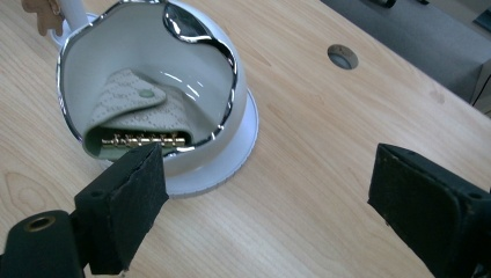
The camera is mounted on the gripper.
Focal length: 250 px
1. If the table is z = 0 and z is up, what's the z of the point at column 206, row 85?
2.2 in
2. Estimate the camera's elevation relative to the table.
9.3 in
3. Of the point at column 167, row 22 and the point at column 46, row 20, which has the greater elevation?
The point at column 167, row 22
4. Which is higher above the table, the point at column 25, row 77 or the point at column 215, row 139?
The point at column 215, row 139
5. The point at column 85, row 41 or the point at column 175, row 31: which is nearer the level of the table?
The point at column 85, row 41
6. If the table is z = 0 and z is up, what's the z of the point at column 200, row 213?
0.0 in
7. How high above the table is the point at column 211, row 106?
2.2 in
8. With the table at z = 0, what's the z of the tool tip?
5.4 in
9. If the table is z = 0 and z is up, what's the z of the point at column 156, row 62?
1.9 in
